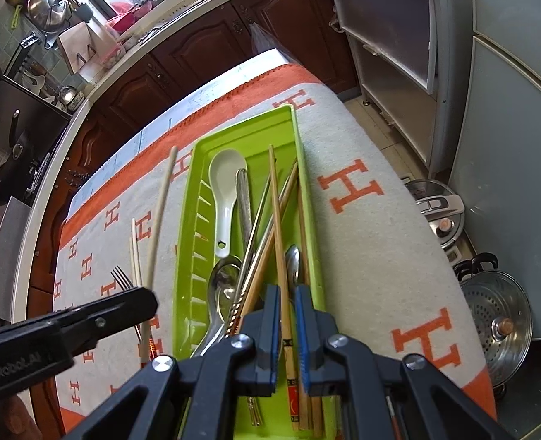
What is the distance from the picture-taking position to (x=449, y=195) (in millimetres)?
628

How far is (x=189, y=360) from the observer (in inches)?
2.91

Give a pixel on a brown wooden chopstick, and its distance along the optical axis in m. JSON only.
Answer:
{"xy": [275, 205], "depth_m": 0.204}

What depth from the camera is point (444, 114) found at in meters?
0.499

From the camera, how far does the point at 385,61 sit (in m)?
0.655

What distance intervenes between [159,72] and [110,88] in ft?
0.765

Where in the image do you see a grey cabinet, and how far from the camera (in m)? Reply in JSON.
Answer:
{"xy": [393, 23], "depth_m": 0.455}

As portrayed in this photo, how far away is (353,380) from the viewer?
59mm

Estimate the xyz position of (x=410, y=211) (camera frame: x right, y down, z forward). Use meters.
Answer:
(0.116, -0.007, 0.188)

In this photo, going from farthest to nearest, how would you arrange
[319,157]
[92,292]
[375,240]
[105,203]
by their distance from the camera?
[105,203] > [92,292] > [319,157] > [375,240]

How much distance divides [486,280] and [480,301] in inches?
2.00

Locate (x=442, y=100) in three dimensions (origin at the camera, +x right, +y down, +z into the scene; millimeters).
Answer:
(419, -301, 466)

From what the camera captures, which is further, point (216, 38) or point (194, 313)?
point (216, 38)

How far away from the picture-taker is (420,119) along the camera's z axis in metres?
0.648

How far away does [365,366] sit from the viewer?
6.4 cm

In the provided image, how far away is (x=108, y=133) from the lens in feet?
2.971

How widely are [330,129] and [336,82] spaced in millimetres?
996

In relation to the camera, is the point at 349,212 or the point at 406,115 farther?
the point at 406,115

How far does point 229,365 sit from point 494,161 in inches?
23.77
